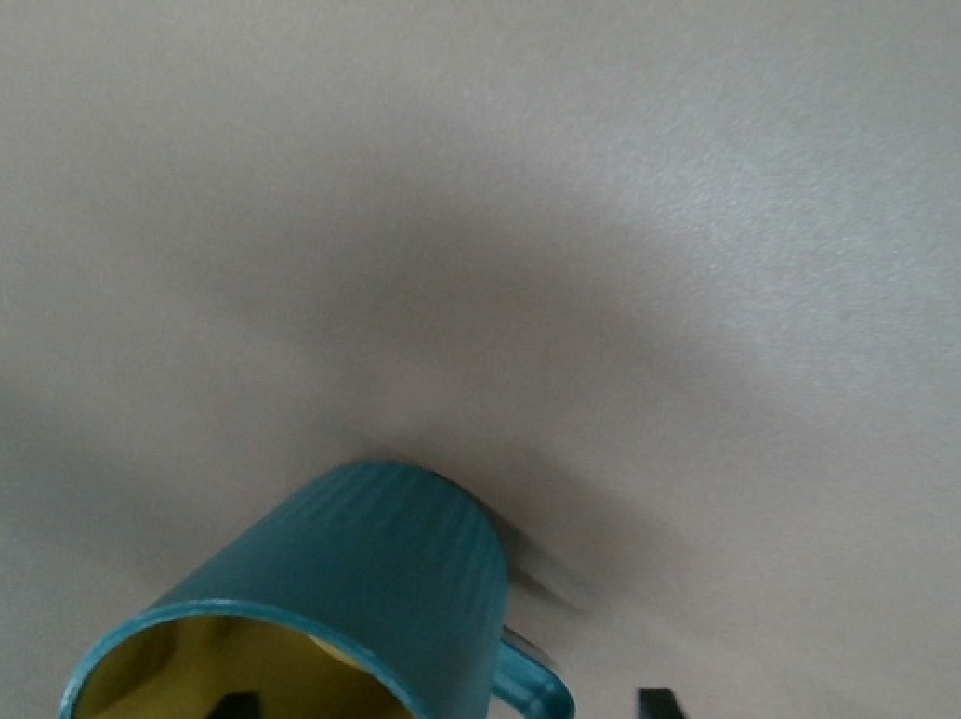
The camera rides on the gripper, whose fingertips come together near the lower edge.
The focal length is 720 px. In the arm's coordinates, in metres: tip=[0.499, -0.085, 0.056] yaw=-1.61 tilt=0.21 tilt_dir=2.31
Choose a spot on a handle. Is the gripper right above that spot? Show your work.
Handle: pixel (526, 686)
Spot straight below the gripper: (488, 594)
Error right in the image ≈ 0.014 m
Error up in the image ≈ -0.020 m
Image right, in the arm's axes = (cos(yaw), sin(yaw)) = (cos(-1.61), sin(-1.61)) = (-0.039, -0.999)
Image up, in the arm's axes = (-sin(yaw), cos(yaw)) = (0.999, -0.039)
Move = error right * image right + error up * image up = 0.014 * (-0.039, -0.999) + (-0.020) * (0.999, -0.039) = (-0.021, -0.013) m
Target = tip + move = (0.499, -0.085) + (-0.021, -0.013) = (0.478, -0.098) m
Length of the move = sqrt((-0.021)^2 + (-0.013)^2) = 0.025 m
Lined up (within 0.02 m)? 0.025 >= 0.02, so no
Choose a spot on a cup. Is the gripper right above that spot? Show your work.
Cup: pixel (354, 608)
Spot straight below the gripper: (488, 594)
Error right in the image ≈ -0.011 m
Error up in the image ≈ 0.038 m
Image right, in the arm's axes = (cos(yaw), sin(yaw)) = (cos(-1.61), sin(-1.61)) = (-0.039, -0.999)
Image up, in the arm's axes = (-sin(yaw), cos(yaw)) = (0.999, -0.039)
Move = error right * image right + error up * image up = -0.011 * (-0.039, -0.999) + 0.038 * (0.999, -0.039) = (0.038, 0.010) m
Target = tip + move = (0.499, -0.085) + (0.038, 0.010) = (0.537, -0.075) m
Length of the move = sqrt(0.038^2 + 0.010^2) = 0.039 m
Lined up (within 0.02 m)? 0.039 >= 0.02, so no
